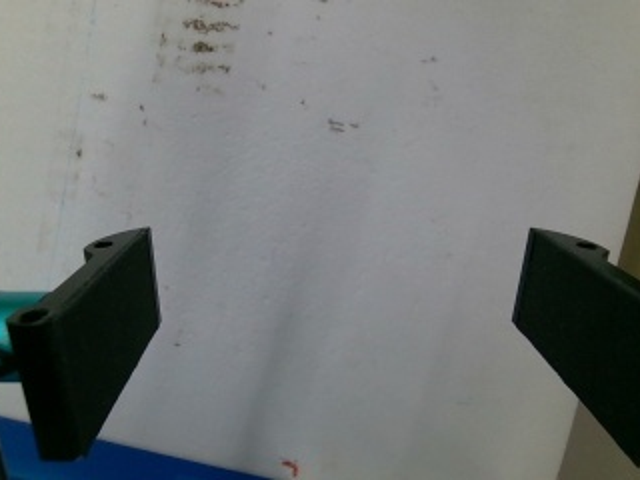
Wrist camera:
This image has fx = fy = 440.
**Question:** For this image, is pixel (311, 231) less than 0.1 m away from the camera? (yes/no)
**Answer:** no

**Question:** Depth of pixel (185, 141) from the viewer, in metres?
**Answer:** About 0.226 m from the camera.

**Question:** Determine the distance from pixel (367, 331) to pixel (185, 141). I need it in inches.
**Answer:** Roughly 5.5 in.

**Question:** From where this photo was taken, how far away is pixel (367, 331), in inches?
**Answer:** Approximately 9.2 in.

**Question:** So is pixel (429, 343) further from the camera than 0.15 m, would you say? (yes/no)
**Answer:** yes

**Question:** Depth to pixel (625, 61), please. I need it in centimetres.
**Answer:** Its depth is about 23.1 cm.

